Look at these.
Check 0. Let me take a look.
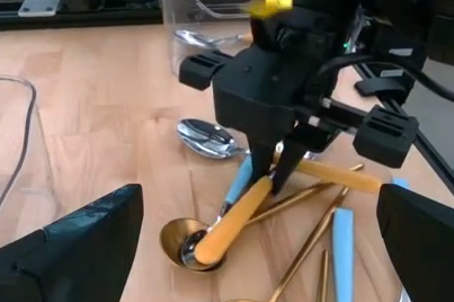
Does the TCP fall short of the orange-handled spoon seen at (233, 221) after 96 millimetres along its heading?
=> yes
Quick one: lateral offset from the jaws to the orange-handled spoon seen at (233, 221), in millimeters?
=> left 4
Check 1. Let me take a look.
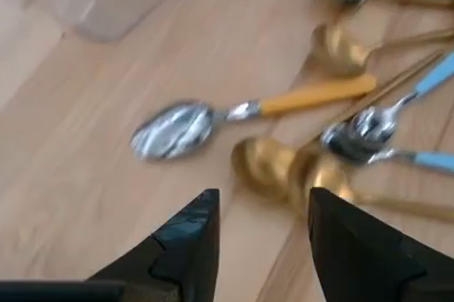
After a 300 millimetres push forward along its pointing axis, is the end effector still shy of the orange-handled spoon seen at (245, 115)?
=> no
